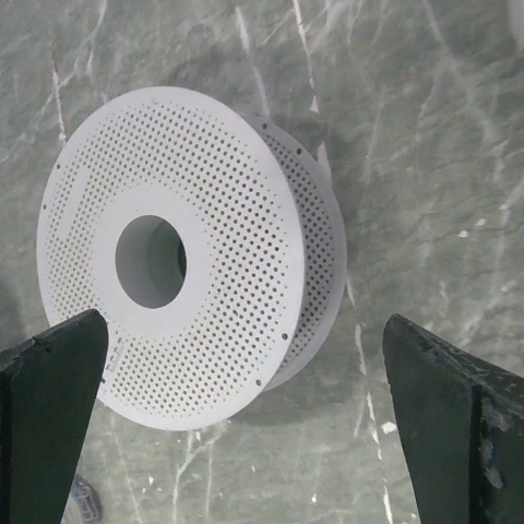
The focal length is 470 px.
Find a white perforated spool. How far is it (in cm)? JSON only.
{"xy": [166, 158], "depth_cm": 26.3}
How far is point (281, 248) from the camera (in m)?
0.23
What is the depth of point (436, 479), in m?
0.10
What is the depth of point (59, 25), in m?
0.39
